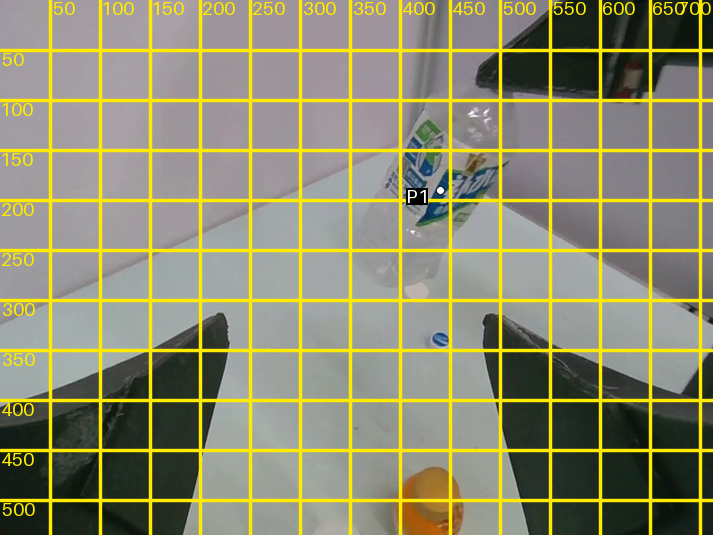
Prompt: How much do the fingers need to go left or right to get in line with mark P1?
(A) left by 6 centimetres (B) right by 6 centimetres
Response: (B)

